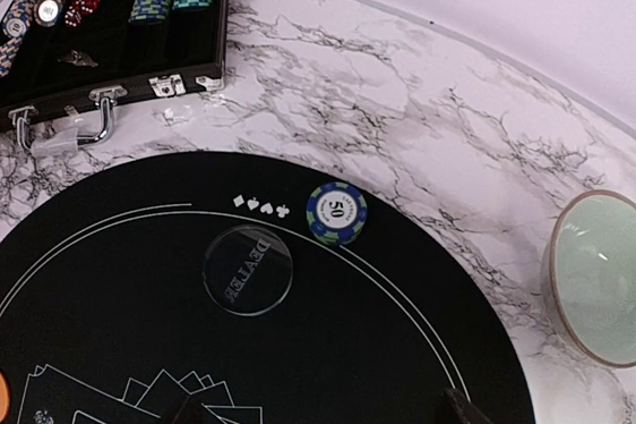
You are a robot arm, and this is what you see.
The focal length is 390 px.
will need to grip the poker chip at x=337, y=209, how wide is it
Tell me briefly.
The poker chip at x=337, y=209: about 40mm.
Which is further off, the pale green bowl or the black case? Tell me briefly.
The black case, I'd say.
